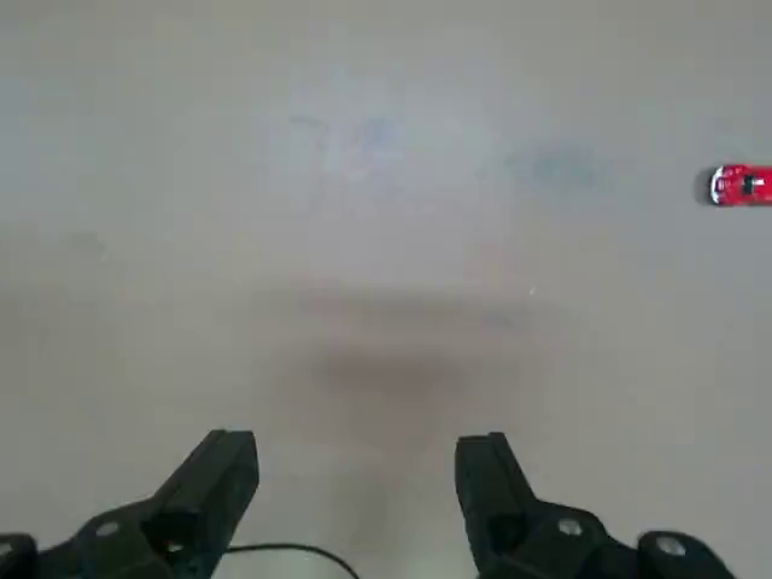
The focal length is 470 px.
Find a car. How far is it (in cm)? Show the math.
Position in the image: (743, 186)
Edge pixels: (740, 164), (740, 205)
Size in the image = 205 - 164 = 41 px
Physical size ~ 4.6 cm
Depth = focal length * physical size / size in the image = 470 * 4.6 / 41 = 52.7 cm
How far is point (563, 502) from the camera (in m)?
0.602
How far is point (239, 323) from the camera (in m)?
0.558
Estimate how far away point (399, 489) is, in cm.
59.5
